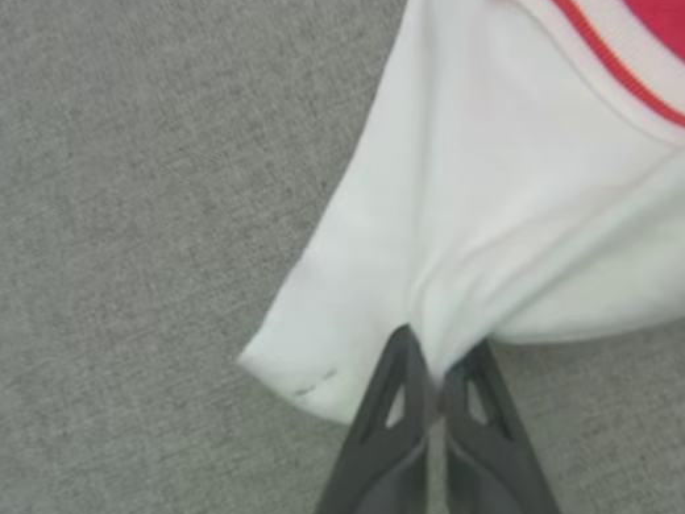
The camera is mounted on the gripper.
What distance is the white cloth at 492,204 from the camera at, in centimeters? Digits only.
12.9
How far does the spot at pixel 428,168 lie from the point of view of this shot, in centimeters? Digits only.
13.7
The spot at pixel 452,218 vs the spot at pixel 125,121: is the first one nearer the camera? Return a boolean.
True
